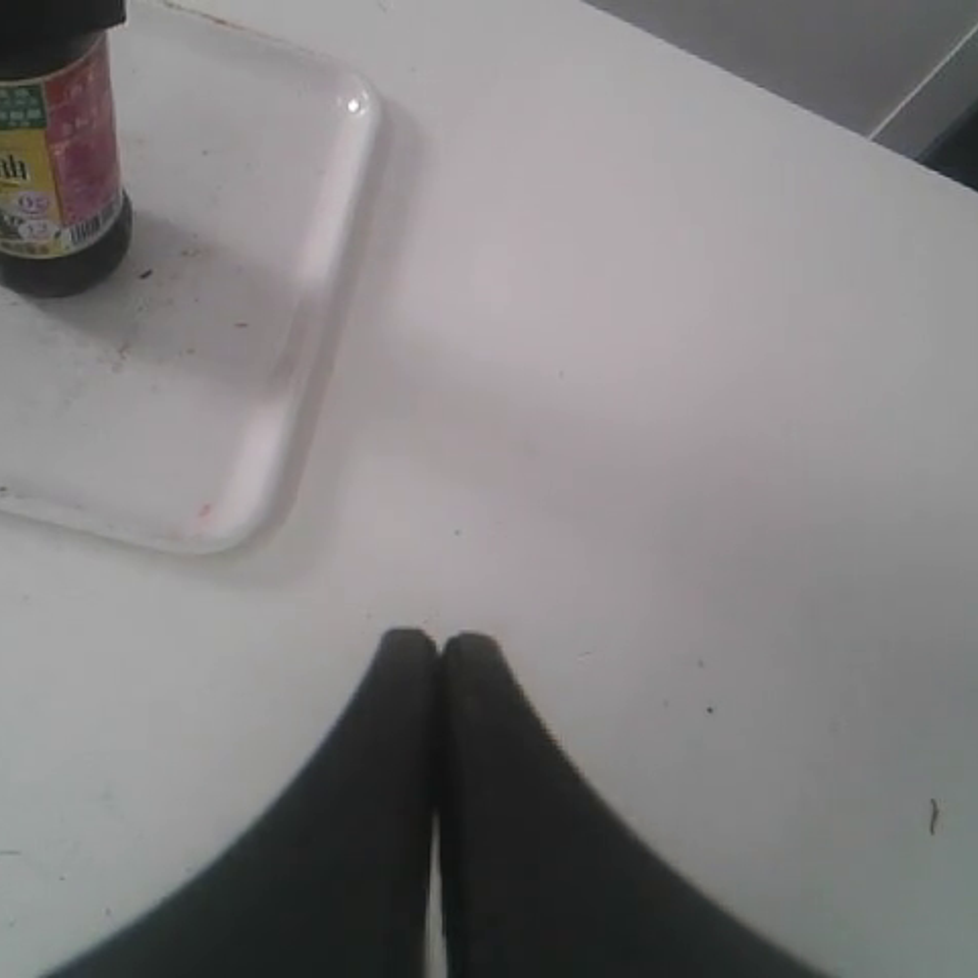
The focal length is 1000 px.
State the up/down offset of the bottle from the gripper's pointing line in the gripper frame.
=> up: 0.053 meters
The bottle, relative to the gripper: left side or right side?
=> left
0.1 meters forward along the gripper axis — would that still leave it short of the bottle?
=> yes
The white tray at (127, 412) on the left side of the tool?
=> yes
